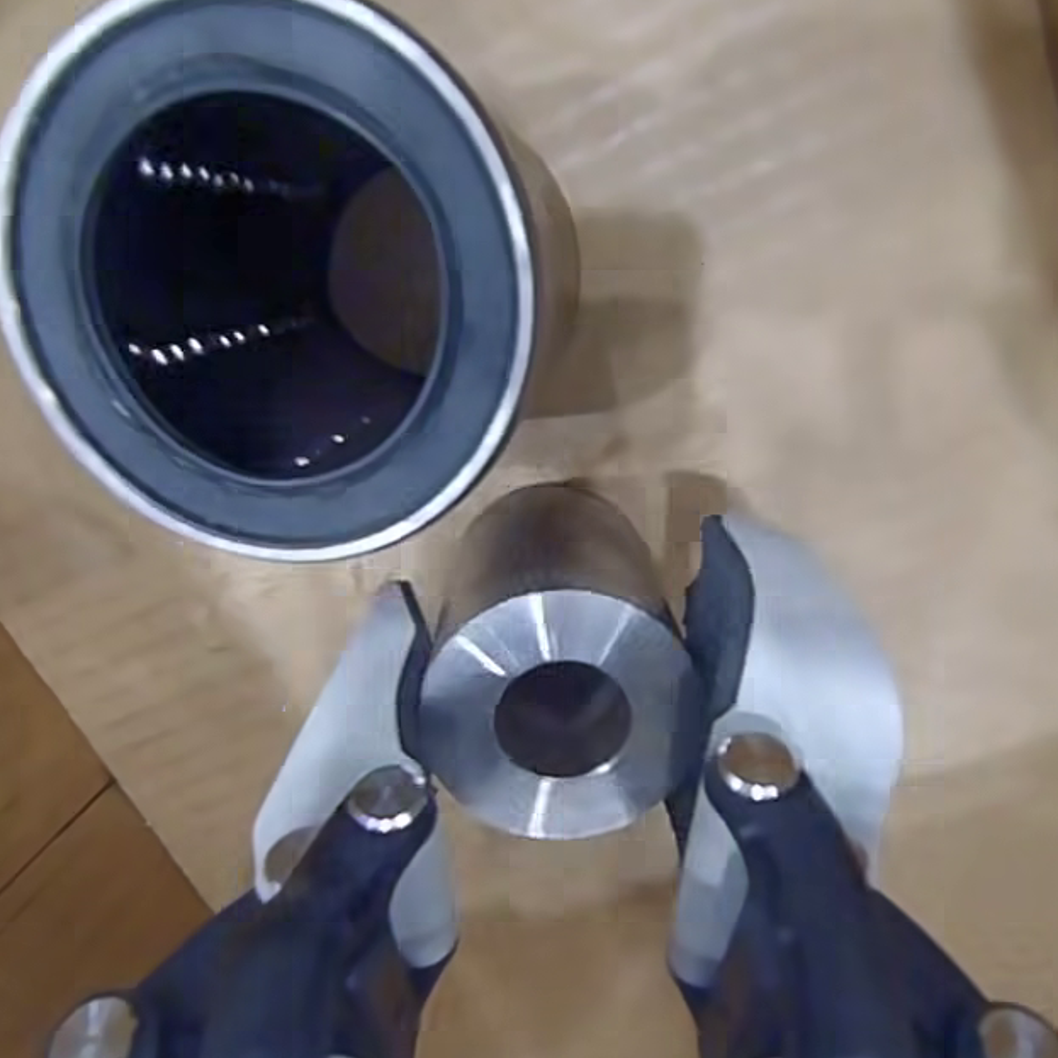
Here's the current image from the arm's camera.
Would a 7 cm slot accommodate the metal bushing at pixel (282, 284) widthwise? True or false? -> true
